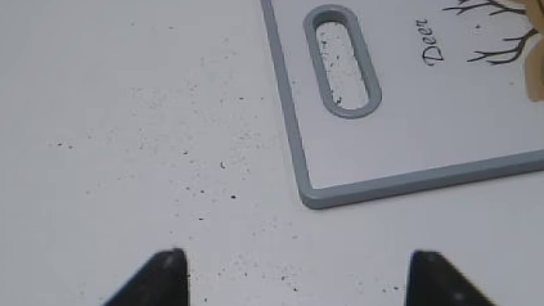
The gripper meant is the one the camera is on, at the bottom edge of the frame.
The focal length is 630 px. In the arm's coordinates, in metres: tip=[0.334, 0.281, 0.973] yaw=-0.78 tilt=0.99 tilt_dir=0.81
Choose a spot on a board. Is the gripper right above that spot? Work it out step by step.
Board: pixel (314, 183)
Where the gripper would land: below the image
Error right in the image ~ 0.007 m
Error up in the image ~ 0.151 m
Image right, in the arm's axes = (cos(yaw), sin(yaw)) = (cos(-0.78), sin(-0.78)) = (0.711, -0.703)
Image up, in the arm's axes = (-sin(yaw), cos(yaw)) = (0.703, 0.711)
Move = error right * image right + error up * image up = 0.007 * (0.711, -0.703) + 0.151 * (0.703, 0.711) = (0.111, 0.102) m
Target = tip + move = (0.334, 0.281) + (0.111, 0.102) = (0.445, 0.383) m
Distance to move = sqrt(0.111**2 + 0.102**2) = 0.151 m
Lined up (within 0.02 m)? 0.151 >= 0.02, so no
